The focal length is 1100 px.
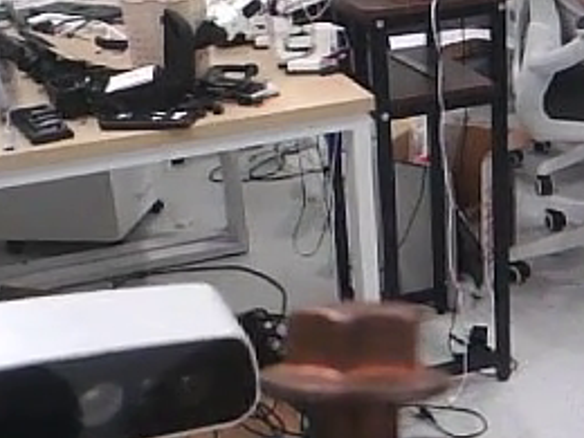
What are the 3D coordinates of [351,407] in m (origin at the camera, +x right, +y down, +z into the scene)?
(0.006, 0.018, 0.107)

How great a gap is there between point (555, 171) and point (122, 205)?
4.144 ft

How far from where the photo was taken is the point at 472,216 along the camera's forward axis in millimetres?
2619

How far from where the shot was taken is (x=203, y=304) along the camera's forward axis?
0.712ft

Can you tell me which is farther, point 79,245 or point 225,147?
point 79,245

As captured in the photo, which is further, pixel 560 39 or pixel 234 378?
pixel 560 39

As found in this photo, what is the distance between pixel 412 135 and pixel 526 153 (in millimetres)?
795

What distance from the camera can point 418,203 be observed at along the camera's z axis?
2.535 metres

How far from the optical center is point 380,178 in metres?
2.105

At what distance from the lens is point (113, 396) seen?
0.203 metres

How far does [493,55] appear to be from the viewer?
2143 millimetres

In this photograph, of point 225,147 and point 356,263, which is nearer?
point 225,147

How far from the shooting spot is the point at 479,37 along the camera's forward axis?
2.217 metres

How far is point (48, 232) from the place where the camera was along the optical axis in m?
3.132

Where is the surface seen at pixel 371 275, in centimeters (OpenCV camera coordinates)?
(14.7, 10.3, 201.7)

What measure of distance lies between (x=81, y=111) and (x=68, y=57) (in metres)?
0.233

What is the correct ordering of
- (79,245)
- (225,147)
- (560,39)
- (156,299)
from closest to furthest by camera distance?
(156,299) < (225,147) < (560,39) < (79,245)

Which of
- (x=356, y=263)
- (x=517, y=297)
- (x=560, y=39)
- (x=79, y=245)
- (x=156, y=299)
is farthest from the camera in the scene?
(x=79, y=245)

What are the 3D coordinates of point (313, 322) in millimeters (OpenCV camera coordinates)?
(2, 10, 110)

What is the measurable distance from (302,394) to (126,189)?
310.2 centimetres

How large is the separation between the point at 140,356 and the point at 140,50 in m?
1.832

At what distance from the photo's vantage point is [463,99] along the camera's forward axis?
2146 millimetres
